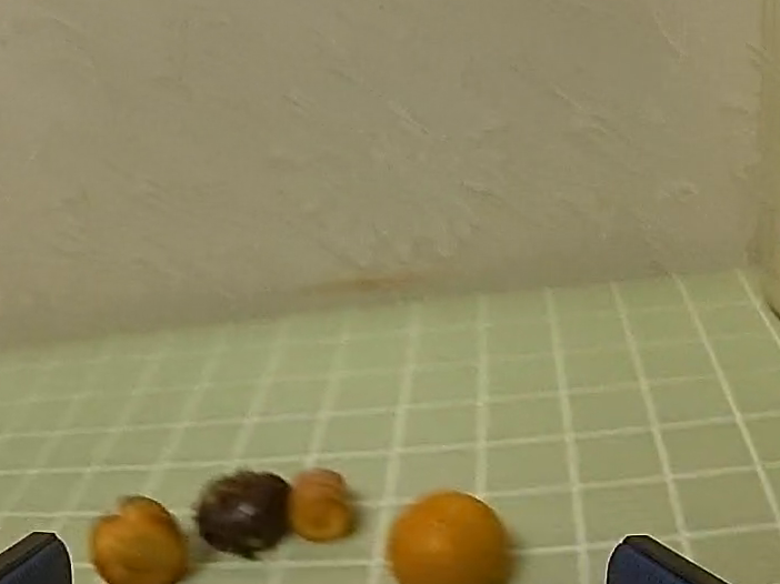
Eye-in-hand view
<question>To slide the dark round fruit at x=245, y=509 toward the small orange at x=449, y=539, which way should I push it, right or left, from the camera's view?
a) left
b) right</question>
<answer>b) right</answer>
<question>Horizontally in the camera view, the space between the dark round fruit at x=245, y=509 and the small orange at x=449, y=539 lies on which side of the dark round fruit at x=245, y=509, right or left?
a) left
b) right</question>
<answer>b) right</answer>
